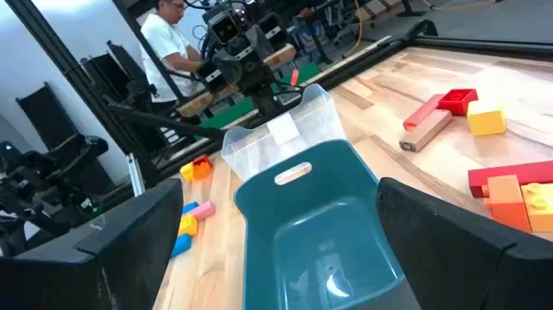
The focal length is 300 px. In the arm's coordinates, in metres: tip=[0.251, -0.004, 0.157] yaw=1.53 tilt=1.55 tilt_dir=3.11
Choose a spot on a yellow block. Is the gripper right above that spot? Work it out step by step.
Yellow block: at (537, 192)
Where the gripper would land: below the image
Offset right in the image ~ 0.148 m
Offset up in the image ~ 0.102 m
Image right, in the arm's axes = (cos(yaw), sin(yaw)) = (cos(1.53), sin(1.53)) = (0.041, 0.999)
Image up, in the arm's axes = (-sin(yaw), cos(yaw)) = (-0.999, 0.041)
Move = offset right * image right + offset up * image up = 0.148 * (0.041, 0.999) + 0.102 * (-0.999, 0.041) = (-0.096, 0.152) m
Target = tip + move = (0.251, -0.004) + (-0.096, 0.152) = (0.155, 0.148) m
Length of the move = sqrt((-0.096)**2 + 0.152**2) = 0.180 m
Lined up (within 0.02 m)? 0.180 >= 0.02, so no
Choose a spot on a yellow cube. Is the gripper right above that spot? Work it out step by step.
Yellow cube: at (486, 120)
Where the gripper would land: below the image
Offset right in the image ~ 0.192 m
Offset up in the image ~ 0.220 m
Image right, in the arm's axes = (cos(yaw), sin(yaw)) = (cos(1.53), sin(1.53)) = (0.041, 0.999)
Image up, in the arm's axes = (-sin(yaw), cos(yaw)) = (-0.999, 0.041)
Move = offset right * image right + offset up * image up = 0.192 * (0.041, 0.999) + 0.220 * (-0.999, 0.041) = (-0.212, 0.201) m
Target = tip + move = (0.251, -0.004) + (-0.212, 0.201) = (0.039, 0.197) m
Length of the move = sqrt((-0.212)**2 + 0.201**2) = 0.292 m
Lined up (within 0.02 m)? 0.292 >= 0.02, so no
